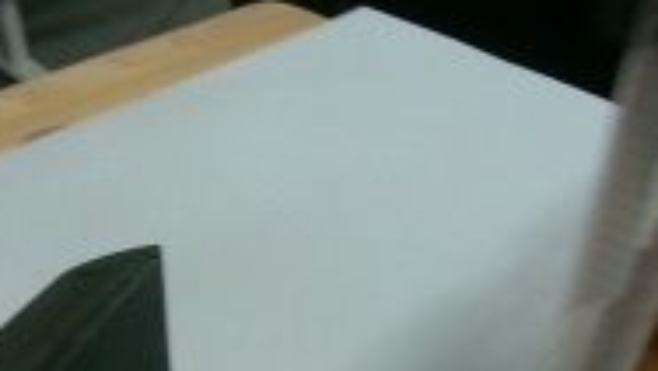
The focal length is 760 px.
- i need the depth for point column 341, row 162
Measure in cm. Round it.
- About 41cm
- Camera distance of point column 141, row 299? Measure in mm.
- About 89mm
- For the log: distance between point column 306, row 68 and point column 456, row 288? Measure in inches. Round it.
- About 9in
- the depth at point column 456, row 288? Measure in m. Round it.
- About 0.33m
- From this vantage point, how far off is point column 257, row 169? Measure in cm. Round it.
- About 40cm
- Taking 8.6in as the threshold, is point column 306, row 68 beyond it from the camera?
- Yep
